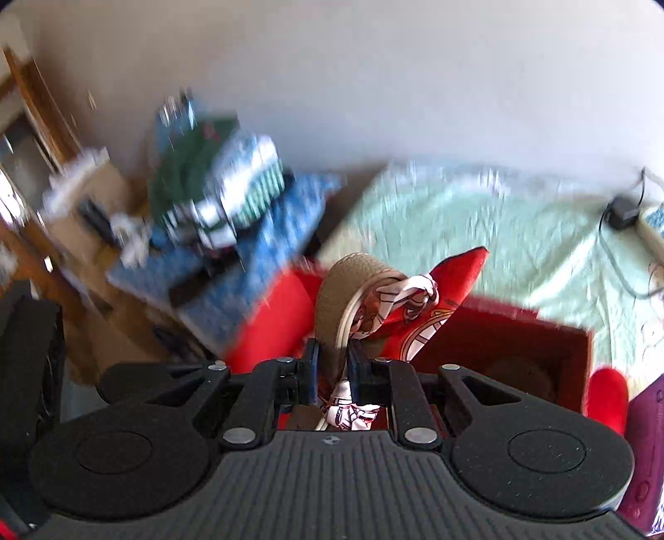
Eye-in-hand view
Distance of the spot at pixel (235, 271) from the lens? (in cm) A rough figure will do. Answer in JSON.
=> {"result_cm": 52}
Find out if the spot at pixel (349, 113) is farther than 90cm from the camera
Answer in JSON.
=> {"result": false}
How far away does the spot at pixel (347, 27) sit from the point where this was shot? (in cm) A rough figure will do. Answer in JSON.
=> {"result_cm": 40}
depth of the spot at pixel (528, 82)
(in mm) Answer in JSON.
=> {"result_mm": 330}
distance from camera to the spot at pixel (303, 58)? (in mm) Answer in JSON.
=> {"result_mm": 494}
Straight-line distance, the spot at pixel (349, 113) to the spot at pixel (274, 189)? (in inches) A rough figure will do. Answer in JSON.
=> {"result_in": 8}
